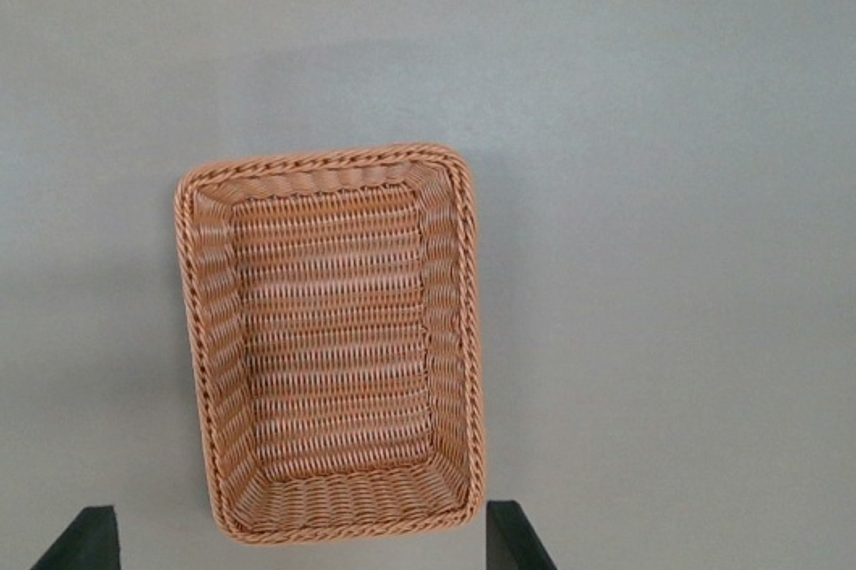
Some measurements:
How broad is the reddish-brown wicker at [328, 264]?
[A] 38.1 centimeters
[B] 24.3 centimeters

B

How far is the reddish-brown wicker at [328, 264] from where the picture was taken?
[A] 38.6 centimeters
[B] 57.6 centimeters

B

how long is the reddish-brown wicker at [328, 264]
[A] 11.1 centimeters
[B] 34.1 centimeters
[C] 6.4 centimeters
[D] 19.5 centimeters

B

